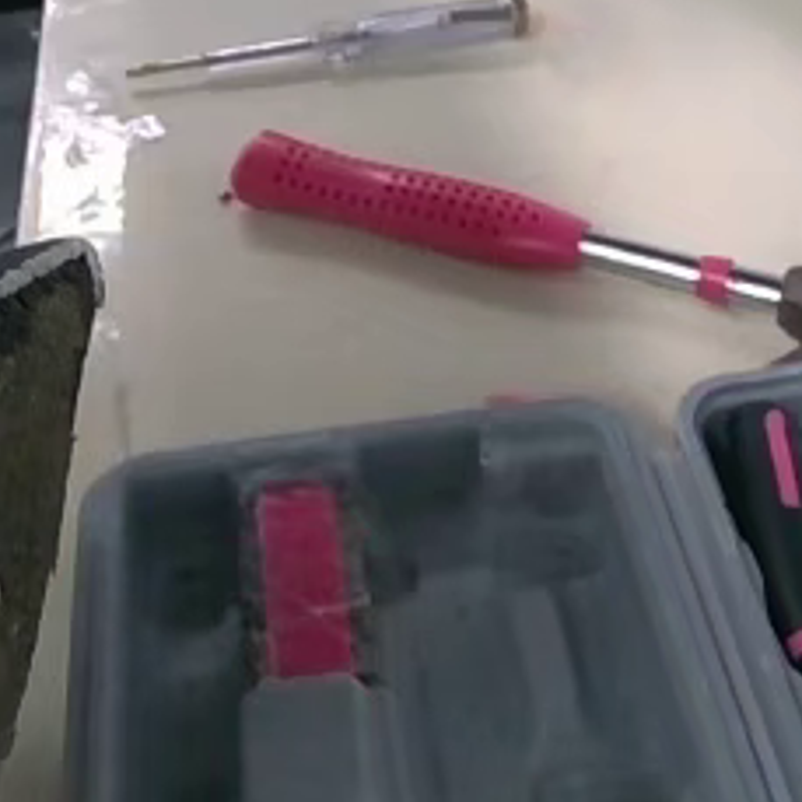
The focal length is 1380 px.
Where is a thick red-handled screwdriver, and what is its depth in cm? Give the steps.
Position in the image: (422, 208)
Edges: (235, 163), (779, 296)
Size in the image = √((779 - 235)² + (296 - 163)²) = 560 px
Real size ≈ 15.2 cm
Distance from the camera = focal length × real size / size in the image = 1380 × 15.2 / 560 = 37.5 cm
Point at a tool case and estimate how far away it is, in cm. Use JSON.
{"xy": [586, 744], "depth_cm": 24.9}
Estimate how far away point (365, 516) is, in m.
0.29
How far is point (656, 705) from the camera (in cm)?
25.2
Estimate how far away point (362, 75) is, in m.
0.44
